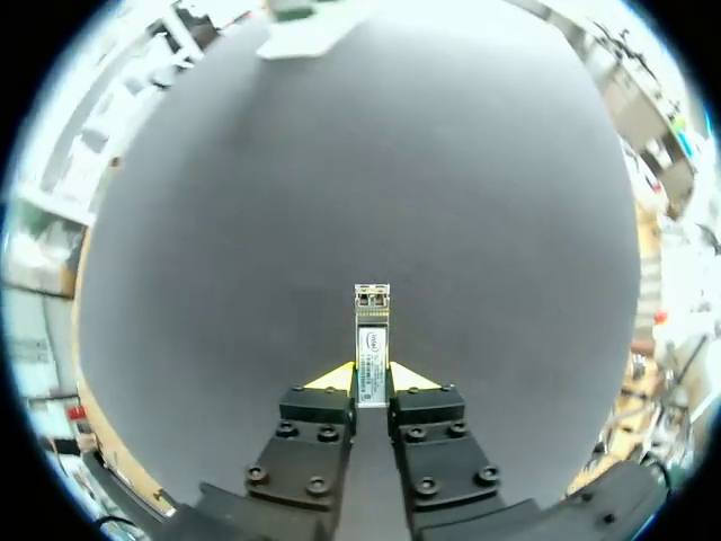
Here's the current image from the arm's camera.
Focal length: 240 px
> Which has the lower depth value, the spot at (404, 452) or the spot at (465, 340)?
The spot at (404, 452).
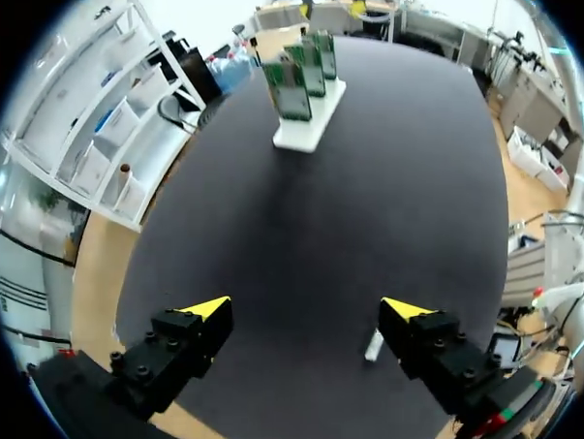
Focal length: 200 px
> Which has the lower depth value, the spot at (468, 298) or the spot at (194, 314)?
The spot at (194, 314).
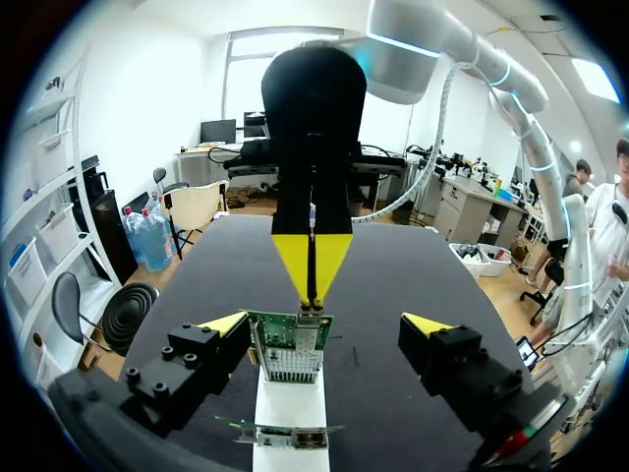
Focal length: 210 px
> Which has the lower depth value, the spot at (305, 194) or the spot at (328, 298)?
The spot at (305, 194).
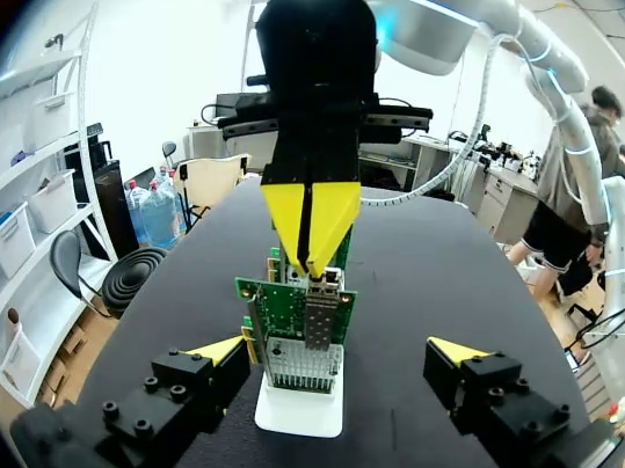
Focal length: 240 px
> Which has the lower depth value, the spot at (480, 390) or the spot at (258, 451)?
The spot at (480, 390).
